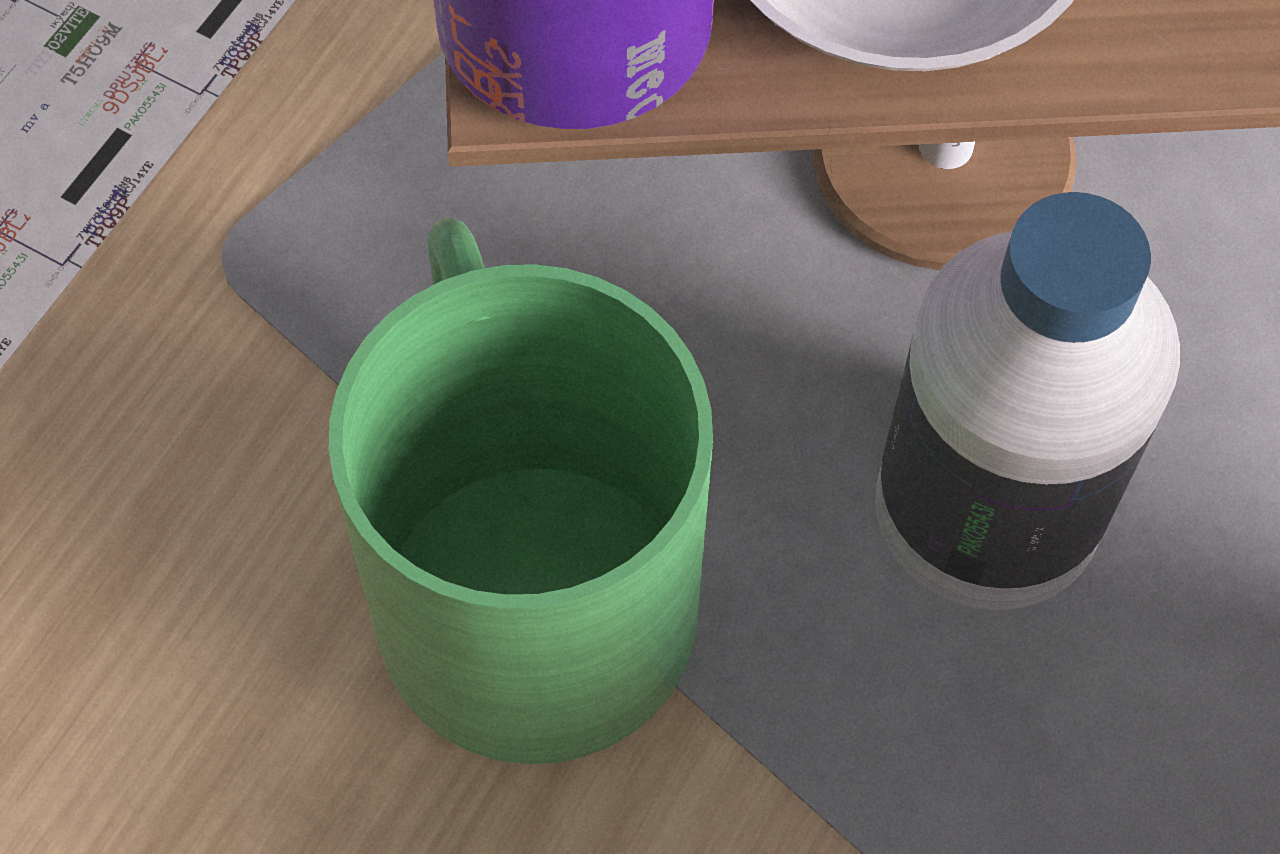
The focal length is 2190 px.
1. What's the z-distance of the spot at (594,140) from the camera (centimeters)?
51.6 centimetres.
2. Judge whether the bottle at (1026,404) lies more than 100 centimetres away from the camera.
no
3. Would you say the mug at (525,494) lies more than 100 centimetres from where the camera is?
no
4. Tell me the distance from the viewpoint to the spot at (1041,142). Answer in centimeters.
I'd say 62.4 centimetres.
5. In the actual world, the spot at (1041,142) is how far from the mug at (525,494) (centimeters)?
My estimate is 18.1 centimetres.
